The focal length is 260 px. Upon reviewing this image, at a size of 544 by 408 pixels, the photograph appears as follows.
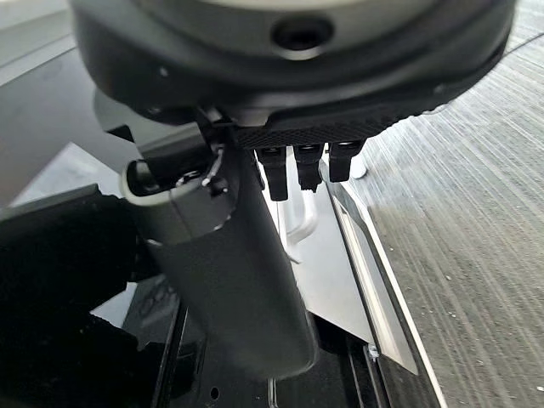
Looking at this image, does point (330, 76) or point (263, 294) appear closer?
point (330, 76)

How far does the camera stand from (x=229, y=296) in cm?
6.8

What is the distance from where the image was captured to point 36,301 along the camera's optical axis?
0.063 metres

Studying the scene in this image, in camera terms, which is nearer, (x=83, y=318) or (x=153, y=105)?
(x=153, y=105)

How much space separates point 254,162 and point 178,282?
4.4 centimetres

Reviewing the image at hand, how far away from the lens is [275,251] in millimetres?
72

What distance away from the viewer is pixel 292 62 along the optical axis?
0.047m

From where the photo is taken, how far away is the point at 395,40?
4.4 cm

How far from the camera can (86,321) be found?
0.078 m

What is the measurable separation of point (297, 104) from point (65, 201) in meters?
0.059

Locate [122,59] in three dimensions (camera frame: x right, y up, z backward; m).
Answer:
(-0.026, 0.027, -0.045)

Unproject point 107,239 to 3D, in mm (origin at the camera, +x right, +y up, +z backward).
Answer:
(-46, -7, -72)

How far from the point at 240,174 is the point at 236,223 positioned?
1.2 centimetres

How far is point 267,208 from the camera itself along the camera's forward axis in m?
0.073

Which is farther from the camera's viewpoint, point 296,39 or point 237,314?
point 237,314

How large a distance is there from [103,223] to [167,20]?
0.172ft

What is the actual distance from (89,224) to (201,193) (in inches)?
1.42

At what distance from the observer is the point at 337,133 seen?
0.238 ft

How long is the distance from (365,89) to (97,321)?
0.103 metres

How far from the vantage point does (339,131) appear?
71 mm

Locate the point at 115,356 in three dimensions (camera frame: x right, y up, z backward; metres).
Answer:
(-0.057, -0.051, -0.093)
